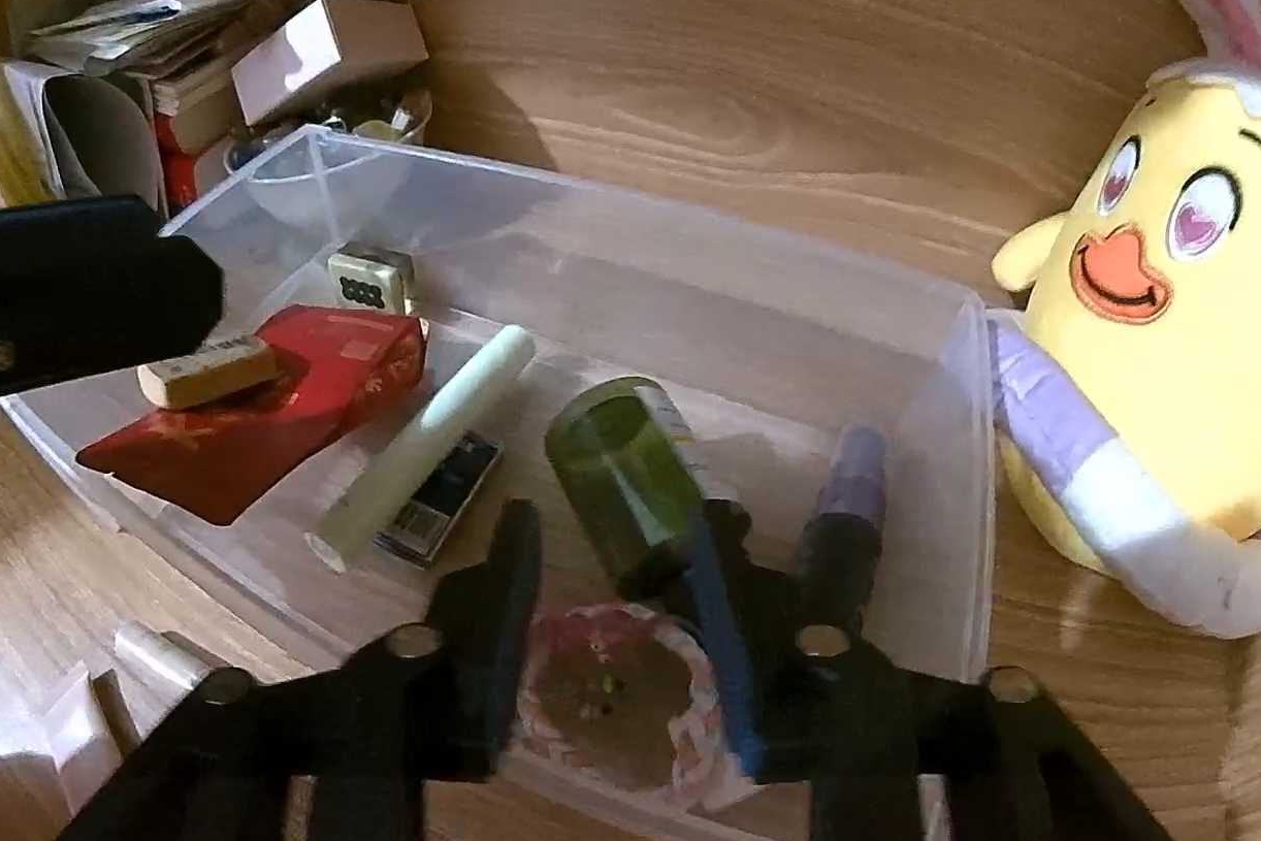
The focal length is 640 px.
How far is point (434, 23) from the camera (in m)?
0.282
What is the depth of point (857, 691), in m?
0.066
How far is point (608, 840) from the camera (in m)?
0.130
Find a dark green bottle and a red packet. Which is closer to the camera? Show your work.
Dark green bottle: at (629, 468), depth ≈ 16.2 cm
Red packet: at (211, 459), depth ≈ 13.3 cm
Compare the depths: 13.3 < 16.2
Closer: red packet
